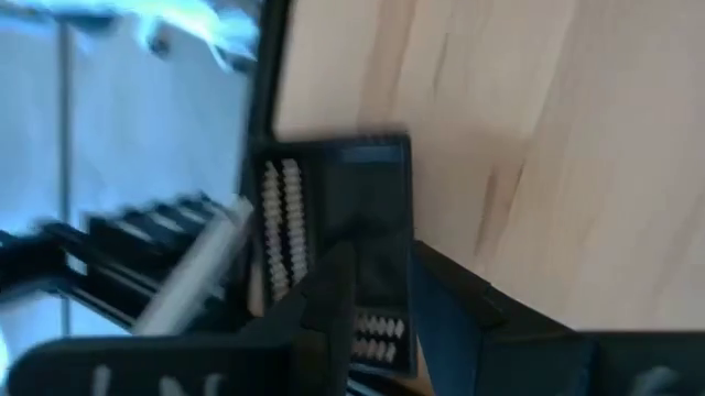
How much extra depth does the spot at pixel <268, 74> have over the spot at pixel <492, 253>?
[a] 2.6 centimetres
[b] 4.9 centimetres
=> [b]
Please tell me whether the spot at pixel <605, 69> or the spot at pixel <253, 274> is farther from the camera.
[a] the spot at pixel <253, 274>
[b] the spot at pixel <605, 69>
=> [a]
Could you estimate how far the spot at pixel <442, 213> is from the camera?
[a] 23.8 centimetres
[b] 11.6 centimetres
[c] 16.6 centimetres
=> [a]
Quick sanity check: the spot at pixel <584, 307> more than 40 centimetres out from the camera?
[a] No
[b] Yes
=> [a]
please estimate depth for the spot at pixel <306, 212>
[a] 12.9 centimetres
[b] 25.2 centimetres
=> [b]
